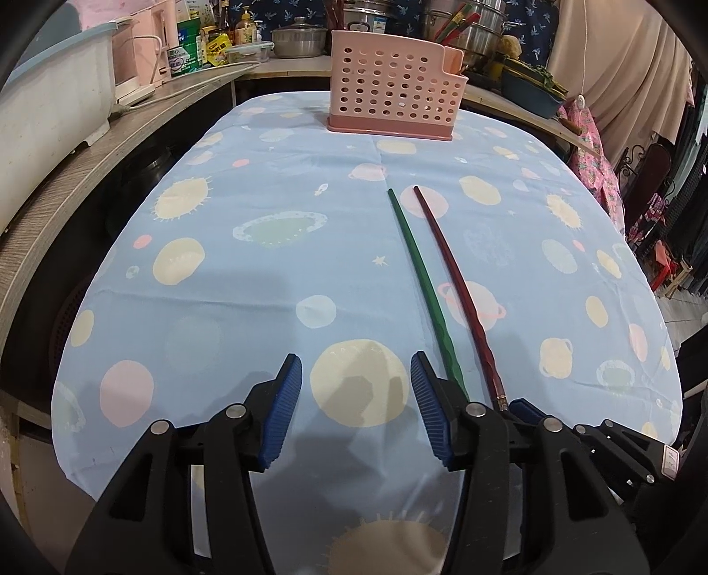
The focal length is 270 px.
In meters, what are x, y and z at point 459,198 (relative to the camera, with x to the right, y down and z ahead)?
(0.106, -0.090, 0.252)

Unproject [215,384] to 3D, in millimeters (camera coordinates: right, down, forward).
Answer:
(-80, 56, 133)

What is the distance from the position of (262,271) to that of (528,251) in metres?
0.23

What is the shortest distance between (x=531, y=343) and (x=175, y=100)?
1.745 ft

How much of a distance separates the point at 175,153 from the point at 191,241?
1.464 feet

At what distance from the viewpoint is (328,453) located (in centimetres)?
11.9

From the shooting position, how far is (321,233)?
0.676 ft

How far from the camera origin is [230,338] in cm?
15.1

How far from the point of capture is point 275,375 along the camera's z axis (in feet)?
0.46

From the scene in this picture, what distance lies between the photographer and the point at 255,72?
0.48m

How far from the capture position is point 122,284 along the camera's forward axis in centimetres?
16.2

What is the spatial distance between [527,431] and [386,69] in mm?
370

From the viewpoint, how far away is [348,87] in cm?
27.8

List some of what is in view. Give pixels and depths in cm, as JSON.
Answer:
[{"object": "bench", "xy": [248, 283], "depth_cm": 17.5}, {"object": "pink perforated plastic basket", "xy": [390, 97], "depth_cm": 28.9}]

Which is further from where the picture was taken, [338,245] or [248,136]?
[248,136]

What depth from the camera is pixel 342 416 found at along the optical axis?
0.433ft

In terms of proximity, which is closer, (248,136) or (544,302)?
(544,302)
